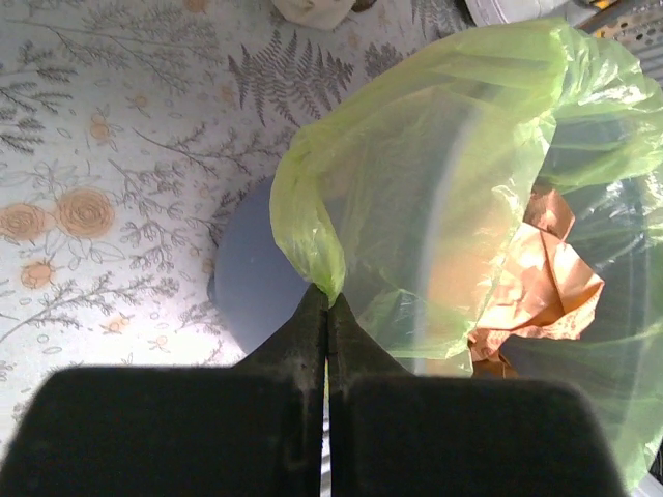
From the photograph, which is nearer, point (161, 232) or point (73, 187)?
point (73, 187)

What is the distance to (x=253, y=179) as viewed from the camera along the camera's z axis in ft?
1.304

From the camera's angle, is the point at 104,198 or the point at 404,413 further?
the point at 104,198

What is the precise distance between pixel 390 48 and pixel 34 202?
428 mm

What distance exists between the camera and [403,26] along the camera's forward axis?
522 millimetres

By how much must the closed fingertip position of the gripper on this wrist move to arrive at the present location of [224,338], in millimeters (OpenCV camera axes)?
(-100, 63, 235)

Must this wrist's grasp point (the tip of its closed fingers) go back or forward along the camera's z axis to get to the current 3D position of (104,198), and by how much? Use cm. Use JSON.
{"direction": "forward", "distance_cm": 17.1}

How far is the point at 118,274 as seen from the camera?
0.329m

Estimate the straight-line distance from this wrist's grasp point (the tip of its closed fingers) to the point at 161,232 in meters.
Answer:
0.247

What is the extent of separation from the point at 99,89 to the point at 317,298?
0.295 m

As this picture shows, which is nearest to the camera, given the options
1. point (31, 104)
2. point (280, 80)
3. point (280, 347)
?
point (280, 347)

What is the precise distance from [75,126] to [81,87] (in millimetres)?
31

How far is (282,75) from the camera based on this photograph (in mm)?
414

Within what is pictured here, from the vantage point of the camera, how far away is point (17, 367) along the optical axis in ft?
0.957

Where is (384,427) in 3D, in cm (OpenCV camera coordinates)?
(0.4, 1.4, 3.2)

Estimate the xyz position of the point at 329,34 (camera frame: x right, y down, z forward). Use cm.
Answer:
(0.0, -24.9, 45.0)

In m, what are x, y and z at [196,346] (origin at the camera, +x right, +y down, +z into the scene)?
(-0.123, 0.083, 0.370)

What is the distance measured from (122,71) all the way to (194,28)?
3.11 inches

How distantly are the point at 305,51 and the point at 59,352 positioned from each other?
36.7 centimetres

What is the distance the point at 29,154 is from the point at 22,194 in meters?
0.029

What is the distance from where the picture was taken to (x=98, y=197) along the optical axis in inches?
12.53

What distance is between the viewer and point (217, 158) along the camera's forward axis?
1.229ft

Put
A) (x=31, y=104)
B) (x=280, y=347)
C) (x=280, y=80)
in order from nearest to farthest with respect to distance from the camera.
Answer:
(x=280, y=347) < (x=31, y=104) < (x=280, y=80)

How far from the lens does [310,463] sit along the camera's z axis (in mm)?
69

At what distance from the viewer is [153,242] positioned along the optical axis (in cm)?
34.4

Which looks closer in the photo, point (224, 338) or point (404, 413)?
point (404, 413)

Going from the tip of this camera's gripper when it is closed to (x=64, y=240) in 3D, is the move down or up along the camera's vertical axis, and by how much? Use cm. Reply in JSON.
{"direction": "up", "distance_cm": 2.7}
